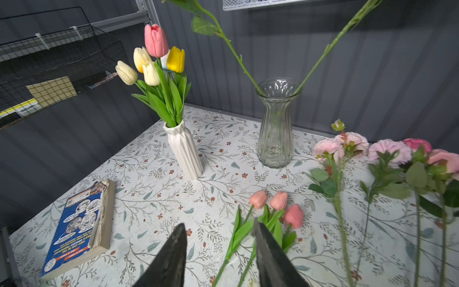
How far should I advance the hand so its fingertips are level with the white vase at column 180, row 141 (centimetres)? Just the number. 28.7
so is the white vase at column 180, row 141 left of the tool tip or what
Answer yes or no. yes
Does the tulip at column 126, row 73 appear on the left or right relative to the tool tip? left
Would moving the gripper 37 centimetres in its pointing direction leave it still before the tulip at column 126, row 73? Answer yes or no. no
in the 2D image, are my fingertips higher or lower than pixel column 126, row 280 higher
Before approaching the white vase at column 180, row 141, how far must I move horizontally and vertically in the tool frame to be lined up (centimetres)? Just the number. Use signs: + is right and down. (-10.5, 9.0)
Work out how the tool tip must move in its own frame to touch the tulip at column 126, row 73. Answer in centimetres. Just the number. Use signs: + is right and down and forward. (-19.6, -5.6, 28.2)
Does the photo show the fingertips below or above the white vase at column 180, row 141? below
